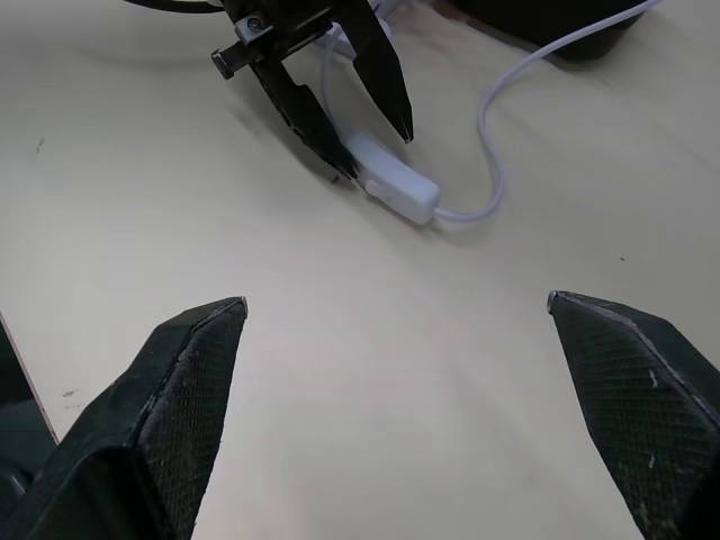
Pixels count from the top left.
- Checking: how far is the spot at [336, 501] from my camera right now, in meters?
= 0.149
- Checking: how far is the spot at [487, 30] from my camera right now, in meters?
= 0.332
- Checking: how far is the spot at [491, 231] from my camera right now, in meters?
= 0.248
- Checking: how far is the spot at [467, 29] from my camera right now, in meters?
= 0.329
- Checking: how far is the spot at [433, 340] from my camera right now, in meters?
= 0.209
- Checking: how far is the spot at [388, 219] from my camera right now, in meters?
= 0.240
